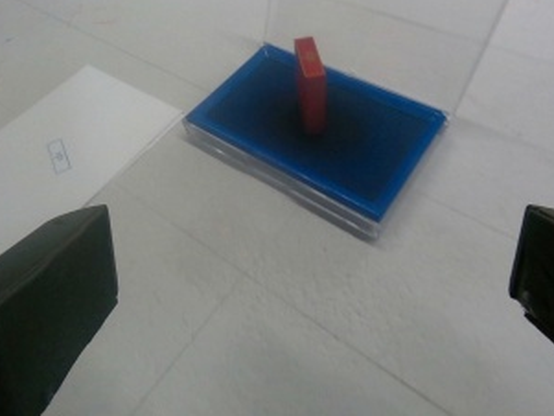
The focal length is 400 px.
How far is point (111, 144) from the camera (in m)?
0.261
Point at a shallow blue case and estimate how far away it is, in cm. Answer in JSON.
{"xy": [365, 155], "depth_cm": 21.9}
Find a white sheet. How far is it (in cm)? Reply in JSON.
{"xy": [37, 162], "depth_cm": 25.9}
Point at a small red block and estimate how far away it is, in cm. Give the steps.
Pixel: (310, 83)
Edges: (309, 37), (314, 132)
Size in the image = √((314 - 309)² + (132 - 37)²) = 95 px
Actual size ≈ 5.1 cm
Depth = focal length · actual size / size in the image = 400 · 5.1 / 95 = 21.5 cm
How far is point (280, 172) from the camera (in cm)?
22.2
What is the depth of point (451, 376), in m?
0.169
